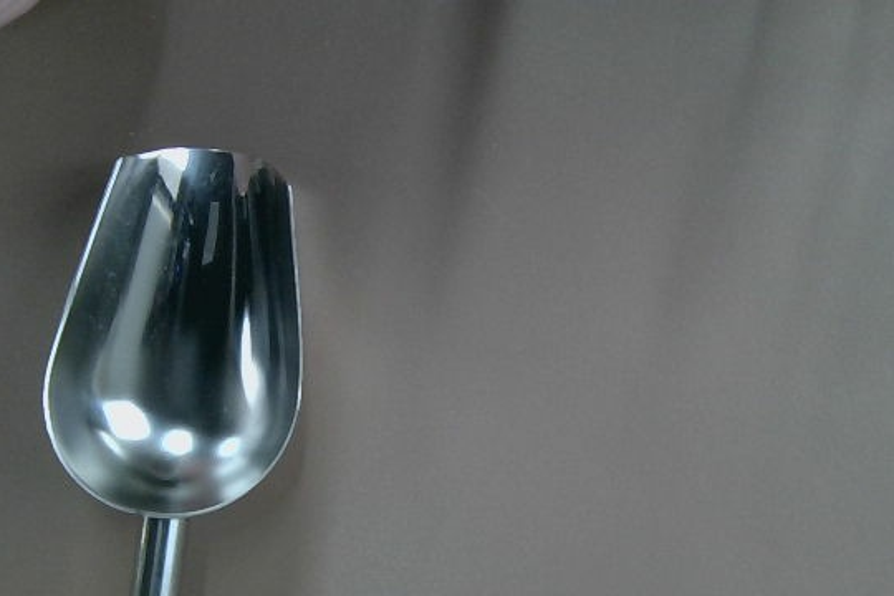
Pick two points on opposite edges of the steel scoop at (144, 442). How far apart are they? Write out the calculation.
True span ≈ 8.4 cm
Edge pixels: (45, 413), (262, 478)
Apparent span = √((262 − 45)² + (478 − 413)²) = 227 px
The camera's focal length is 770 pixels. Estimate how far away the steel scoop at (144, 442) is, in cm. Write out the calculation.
Distance from the camera = focal length × true span ÷ apparent span = 770 × 8.4 ÷ 227 = 28.5 cm
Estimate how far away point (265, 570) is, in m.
0.34
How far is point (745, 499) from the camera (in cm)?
33.6
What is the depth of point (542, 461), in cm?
33.2
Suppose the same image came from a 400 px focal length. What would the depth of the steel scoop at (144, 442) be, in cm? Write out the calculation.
Distance from the camera = focal length × true span ÷ apparent span = 400 × 8.4 ÷ 227 = 14.8 cm
